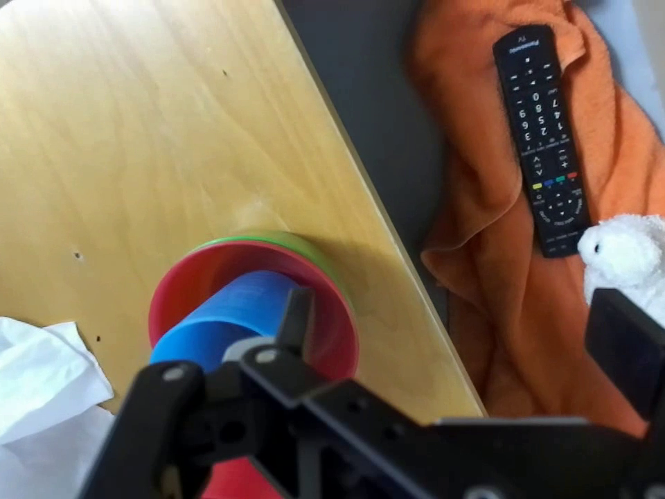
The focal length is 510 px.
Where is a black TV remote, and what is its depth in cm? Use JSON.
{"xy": [526, 57], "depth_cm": 43.8}
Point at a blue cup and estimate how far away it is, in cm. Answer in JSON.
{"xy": [240, 314], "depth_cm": 23.7}
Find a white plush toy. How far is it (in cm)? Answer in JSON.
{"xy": [643, 260], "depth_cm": 41.8}
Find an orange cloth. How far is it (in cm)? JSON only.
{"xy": [519, 310], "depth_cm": 51.0}
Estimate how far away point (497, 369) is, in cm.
57.7
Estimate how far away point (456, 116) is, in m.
0.460
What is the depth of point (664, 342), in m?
0.125
